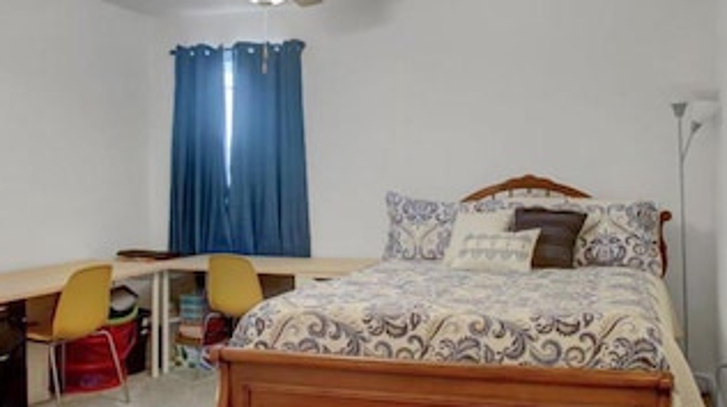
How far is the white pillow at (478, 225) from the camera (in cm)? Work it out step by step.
Edge pixels: (444, 252), (513, 215)
Real span ≈ 43.6 cm
Span in pixels = √((513 − 444)² + (252 − 215)²) = 78 px
Focal length ≈ 680 px
Depth = focal length × real span ÷ span in pixels = 680 × 43.6 ÷ 78 = 380.1 cm
